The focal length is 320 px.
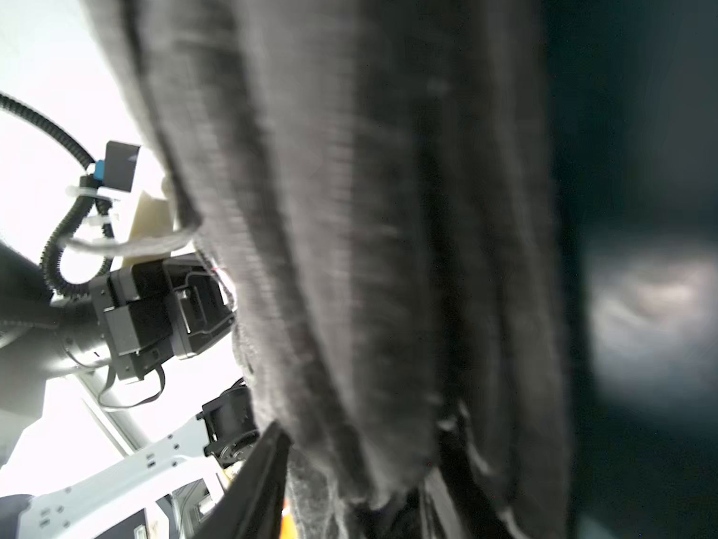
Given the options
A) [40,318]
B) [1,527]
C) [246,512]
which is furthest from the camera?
[1,527]

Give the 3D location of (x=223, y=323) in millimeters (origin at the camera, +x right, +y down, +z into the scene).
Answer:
(-102, 37, 234)

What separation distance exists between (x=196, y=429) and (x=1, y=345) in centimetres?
24.3

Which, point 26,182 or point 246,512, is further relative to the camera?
point 26,182

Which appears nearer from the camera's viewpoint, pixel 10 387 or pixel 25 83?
pixel 10 387

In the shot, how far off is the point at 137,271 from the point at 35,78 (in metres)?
0.518

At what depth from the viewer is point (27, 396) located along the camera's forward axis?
0.229 metres

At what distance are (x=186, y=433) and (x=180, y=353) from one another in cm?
24.2

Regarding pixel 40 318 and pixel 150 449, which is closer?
pixel 40 318

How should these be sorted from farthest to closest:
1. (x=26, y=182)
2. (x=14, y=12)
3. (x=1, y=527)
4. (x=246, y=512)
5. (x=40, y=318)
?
(x=26, y=182) → (x=14, y=12) → (x=1, y=527) → (x=40, y=318) → (x=246, y=512)

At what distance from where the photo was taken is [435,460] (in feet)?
0.231

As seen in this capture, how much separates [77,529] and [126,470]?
0.057m

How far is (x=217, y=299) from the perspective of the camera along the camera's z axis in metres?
0.229

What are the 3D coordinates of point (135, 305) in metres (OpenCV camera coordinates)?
(-0.140, 0.021, 0.192)

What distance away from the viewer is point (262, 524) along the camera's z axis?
72 mm

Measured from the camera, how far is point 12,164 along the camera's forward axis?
1.541 ft

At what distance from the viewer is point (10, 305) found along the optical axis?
199mm

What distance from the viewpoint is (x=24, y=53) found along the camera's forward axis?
437mm

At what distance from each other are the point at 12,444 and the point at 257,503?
31.8 cm

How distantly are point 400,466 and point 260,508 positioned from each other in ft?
0.106

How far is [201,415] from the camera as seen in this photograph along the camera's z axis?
1.353ft

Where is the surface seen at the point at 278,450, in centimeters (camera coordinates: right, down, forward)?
(-2.1, 4.3, 8.2)

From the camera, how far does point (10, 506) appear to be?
32.5cm
